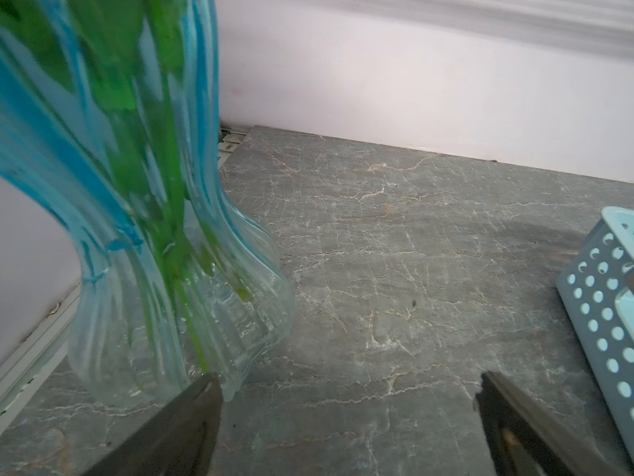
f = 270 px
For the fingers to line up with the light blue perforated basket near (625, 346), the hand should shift 7.5 in right.
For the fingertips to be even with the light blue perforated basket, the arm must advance 2.7 in.
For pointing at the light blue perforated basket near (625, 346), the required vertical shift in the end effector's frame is down.
